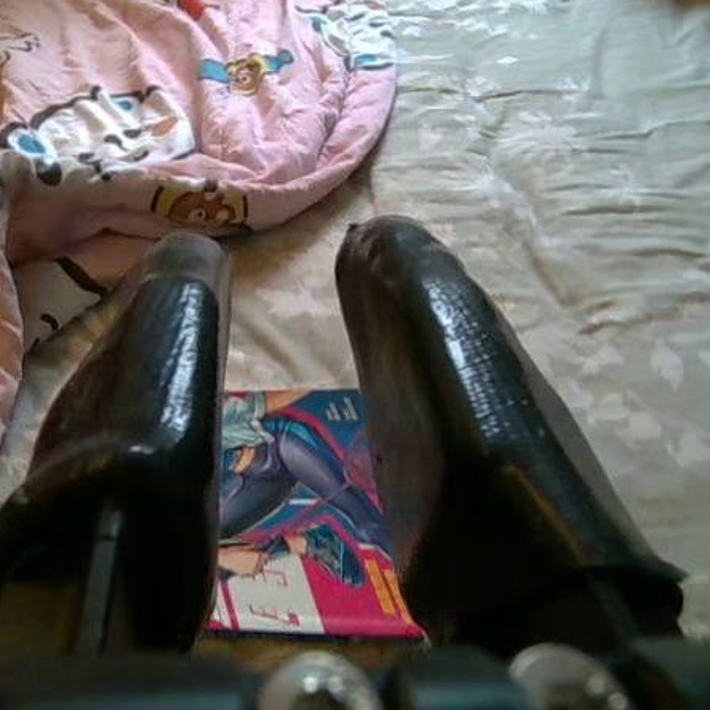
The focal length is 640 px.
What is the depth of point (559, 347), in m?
0.444
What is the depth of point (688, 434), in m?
0.391
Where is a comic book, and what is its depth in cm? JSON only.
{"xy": [305, 564], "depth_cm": 33.7}
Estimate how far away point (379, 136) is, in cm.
63.1
